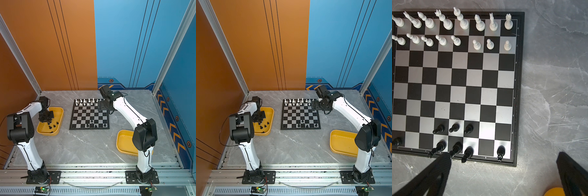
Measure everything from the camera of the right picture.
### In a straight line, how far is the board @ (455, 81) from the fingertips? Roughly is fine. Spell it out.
two hundred six millimetres

